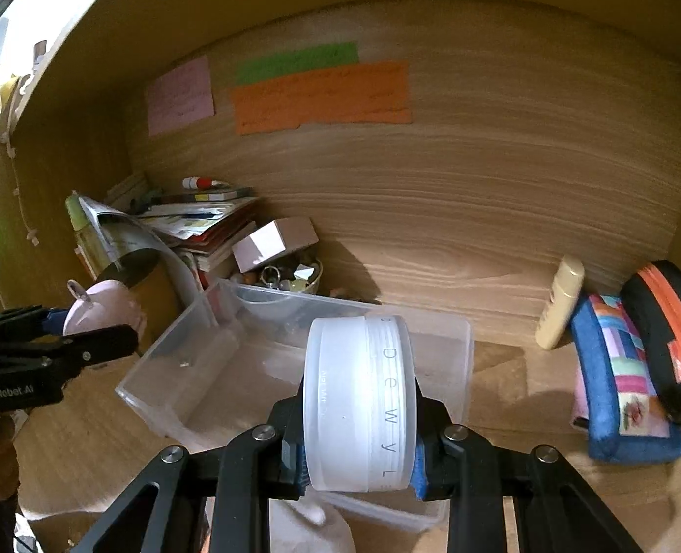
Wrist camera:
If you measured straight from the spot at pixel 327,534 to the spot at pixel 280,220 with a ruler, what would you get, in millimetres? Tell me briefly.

About 279 mm.

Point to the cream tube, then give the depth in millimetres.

560,304, 240 mm

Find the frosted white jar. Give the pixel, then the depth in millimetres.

361,402, 76 mm

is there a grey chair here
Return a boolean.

False

